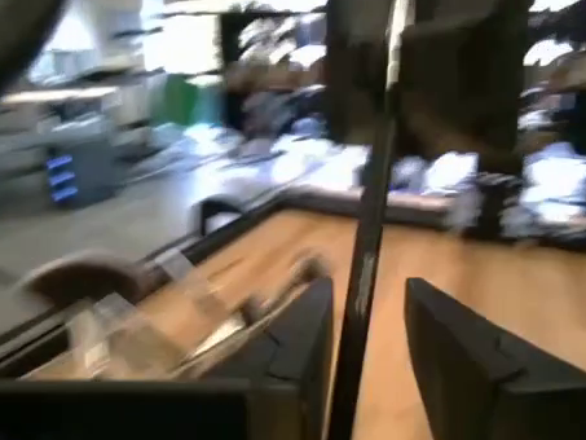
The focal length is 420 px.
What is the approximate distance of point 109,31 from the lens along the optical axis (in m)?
3.884

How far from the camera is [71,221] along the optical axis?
304.6 centimetres

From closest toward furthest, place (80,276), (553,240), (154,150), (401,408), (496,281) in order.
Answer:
(80,276) < (401,408) < (496,281) < (553,240) < (154,150)

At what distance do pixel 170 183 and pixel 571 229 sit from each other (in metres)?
3.698

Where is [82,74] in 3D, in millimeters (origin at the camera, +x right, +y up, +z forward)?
(-1798, 1248, 3784)

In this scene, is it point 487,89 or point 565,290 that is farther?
point 565,290

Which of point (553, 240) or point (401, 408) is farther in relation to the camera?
point (553, 240)

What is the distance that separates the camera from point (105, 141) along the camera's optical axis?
11.320ft

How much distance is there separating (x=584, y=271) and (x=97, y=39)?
4.244 m

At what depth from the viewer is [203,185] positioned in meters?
3.841

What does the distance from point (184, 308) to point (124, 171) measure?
12.437 feet

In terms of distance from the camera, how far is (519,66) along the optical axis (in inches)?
5.28

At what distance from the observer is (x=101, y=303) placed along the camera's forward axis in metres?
0.293

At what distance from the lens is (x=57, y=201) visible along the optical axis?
329.0 cm

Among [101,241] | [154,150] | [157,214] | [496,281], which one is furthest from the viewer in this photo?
[154,150]

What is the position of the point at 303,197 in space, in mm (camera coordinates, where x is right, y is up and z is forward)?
(21, 42, 792)

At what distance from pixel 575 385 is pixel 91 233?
121.74 inches

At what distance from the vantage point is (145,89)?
407.4 centimetres

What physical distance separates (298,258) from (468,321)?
51.4 centimetres

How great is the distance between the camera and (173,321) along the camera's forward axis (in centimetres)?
44.9

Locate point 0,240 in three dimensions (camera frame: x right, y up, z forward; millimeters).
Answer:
(-1799, -126, 2759)

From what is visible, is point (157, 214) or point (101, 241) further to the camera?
point (157, 214)

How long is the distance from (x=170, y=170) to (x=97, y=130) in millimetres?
928
